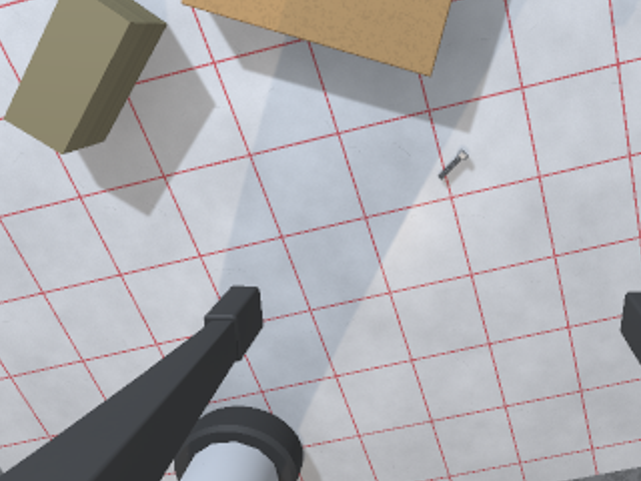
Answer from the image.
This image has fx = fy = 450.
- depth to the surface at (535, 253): 27.5 centimetres
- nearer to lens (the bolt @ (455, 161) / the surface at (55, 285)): The bolt @ (455, 161)
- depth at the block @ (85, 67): 26.5 centimetres
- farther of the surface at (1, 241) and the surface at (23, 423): The surface at (23, 423)
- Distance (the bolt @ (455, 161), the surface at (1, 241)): 30.3 centimetres
